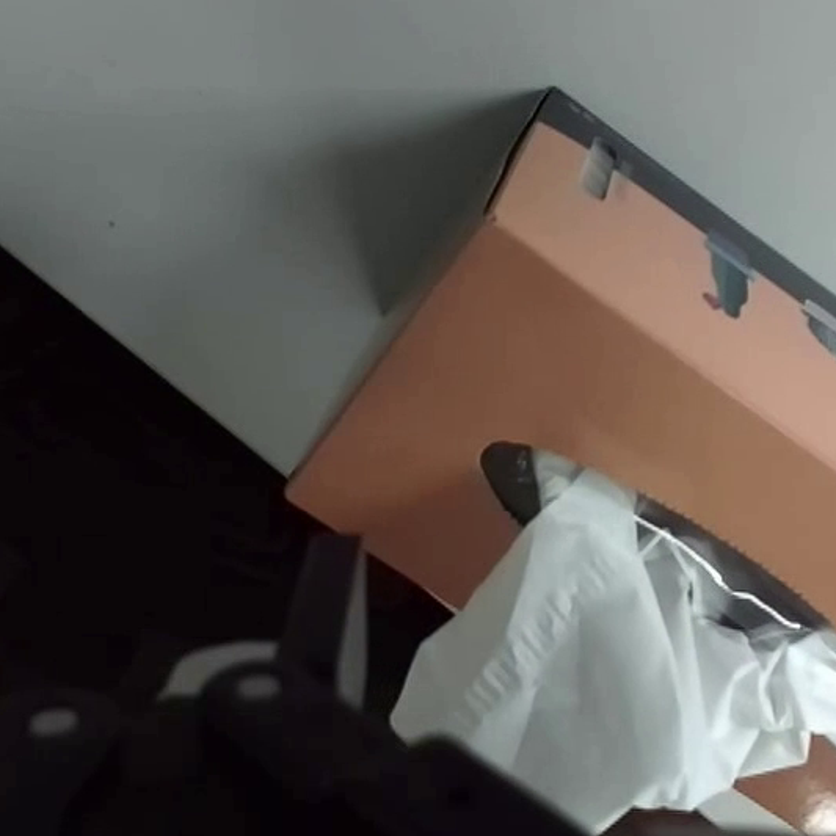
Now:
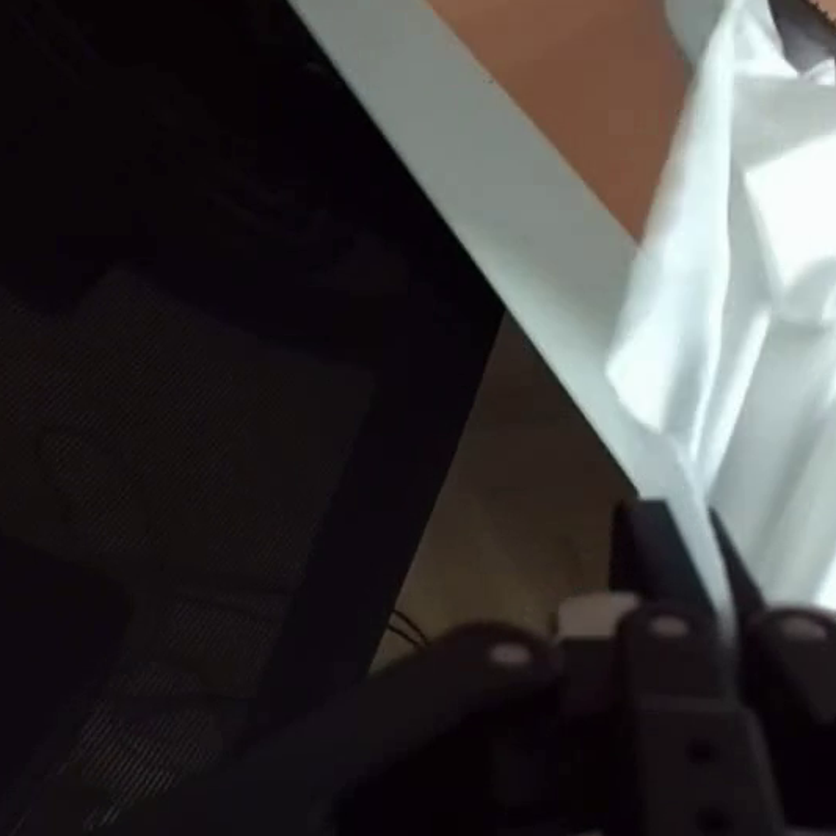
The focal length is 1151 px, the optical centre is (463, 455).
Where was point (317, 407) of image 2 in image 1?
hidden
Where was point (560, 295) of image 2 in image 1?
hidden
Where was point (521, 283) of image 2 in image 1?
hidden
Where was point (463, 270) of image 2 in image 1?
hidden
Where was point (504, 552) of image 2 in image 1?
hidden
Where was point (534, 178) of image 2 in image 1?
hidden
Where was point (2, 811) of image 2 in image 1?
out of view
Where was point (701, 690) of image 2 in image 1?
on the gripper
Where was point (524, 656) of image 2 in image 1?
on the gripper
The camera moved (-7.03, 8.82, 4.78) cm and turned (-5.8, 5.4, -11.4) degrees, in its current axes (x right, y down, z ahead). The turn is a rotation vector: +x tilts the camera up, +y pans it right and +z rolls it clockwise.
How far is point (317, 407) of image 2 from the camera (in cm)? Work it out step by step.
Match in image 1: hidden, so can't triangulate
Estimated depth: about 58.5 cm
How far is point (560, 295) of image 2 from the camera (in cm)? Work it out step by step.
Match in image 1: hidden, so can't triangulate
Estimated depth: about 47.8 cm
